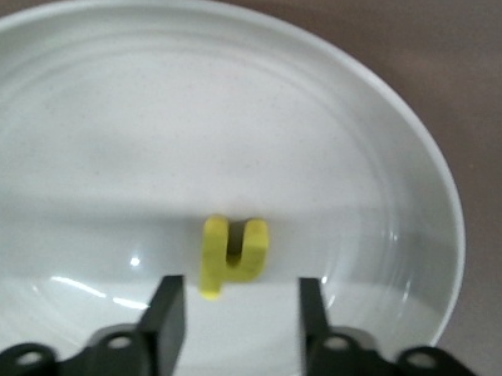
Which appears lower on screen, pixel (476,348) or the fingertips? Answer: Pixel (476,348) is lower in the frame.
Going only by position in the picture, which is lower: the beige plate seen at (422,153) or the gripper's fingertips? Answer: In the picture, the gripper's fingertips appear lower than the beige plate seen at (422,153).
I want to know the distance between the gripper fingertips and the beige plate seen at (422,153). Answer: The distance separating the beige plate seen at (422,153) from the fingertips is 0.078 m.
